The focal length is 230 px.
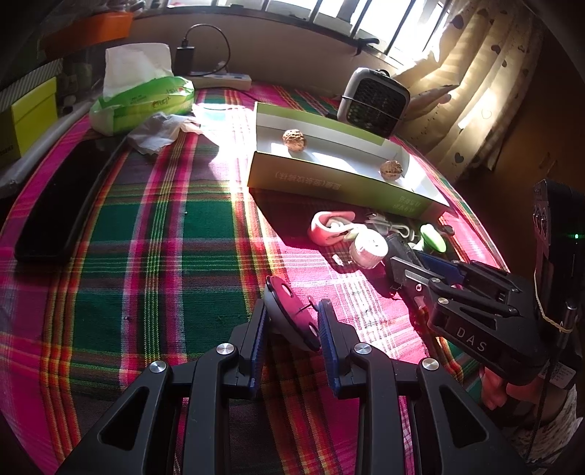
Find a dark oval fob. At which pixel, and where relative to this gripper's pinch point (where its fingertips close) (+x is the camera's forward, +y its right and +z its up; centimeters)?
(290,316), offset (-2.9, 0.0, 0.3)

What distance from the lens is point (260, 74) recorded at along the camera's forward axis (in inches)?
19.20

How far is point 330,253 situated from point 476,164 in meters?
1.067

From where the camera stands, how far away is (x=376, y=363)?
0.222 ft

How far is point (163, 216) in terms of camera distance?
0.145 m

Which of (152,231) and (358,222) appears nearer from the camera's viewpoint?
(152,231)

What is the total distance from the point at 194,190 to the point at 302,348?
0.144 metres

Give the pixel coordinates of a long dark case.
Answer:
[62, 204]

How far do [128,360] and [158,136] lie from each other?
0.695ft

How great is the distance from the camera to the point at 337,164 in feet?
0.851

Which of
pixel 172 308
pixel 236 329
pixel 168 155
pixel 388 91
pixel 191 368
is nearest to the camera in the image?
pixel 191 368

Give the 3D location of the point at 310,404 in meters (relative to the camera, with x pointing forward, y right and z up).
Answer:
(0.100, 0.010, -0.084)

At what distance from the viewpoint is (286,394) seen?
10.1 centimetres

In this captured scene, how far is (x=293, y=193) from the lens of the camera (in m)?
0.199

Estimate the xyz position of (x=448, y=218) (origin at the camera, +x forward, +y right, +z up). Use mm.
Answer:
(291, 246, 48)

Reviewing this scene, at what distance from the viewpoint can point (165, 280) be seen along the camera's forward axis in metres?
0.119

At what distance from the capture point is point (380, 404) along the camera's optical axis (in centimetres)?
4.9

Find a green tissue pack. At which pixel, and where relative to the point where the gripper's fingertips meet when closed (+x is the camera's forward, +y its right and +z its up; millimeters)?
(146, 102), offset (54, -174, 210)

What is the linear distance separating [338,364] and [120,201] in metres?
0.185

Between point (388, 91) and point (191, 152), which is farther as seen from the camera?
point (388, 91)
